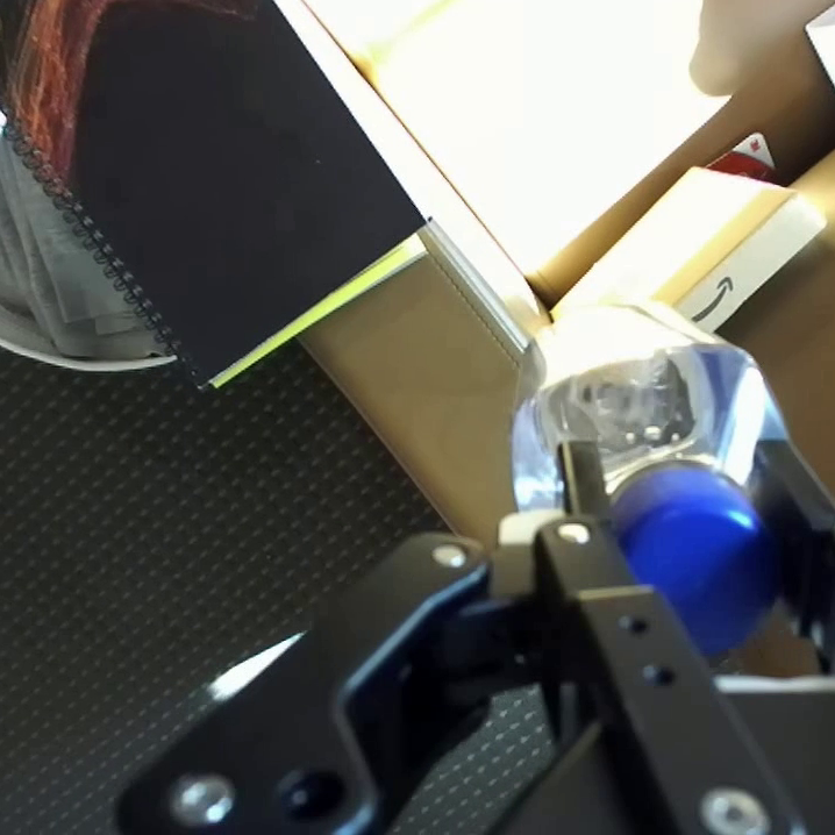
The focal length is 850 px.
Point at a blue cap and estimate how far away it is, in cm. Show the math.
Position in the image: (696, 551)
Opposite edges: (641, 481), (762, 618)
Span in pixels = √((762 − 641)² + (618 − 481)²) = 183 px
Actual span ≈ 3.3 cm
Distance = focal length × actual span ÷ span in pixels = 850 × 3.3 ÷ 183 = 15.3 cm
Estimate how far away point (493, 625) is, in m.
0.118
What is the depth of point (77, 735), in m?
1.253
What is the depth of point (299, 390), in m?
1.132
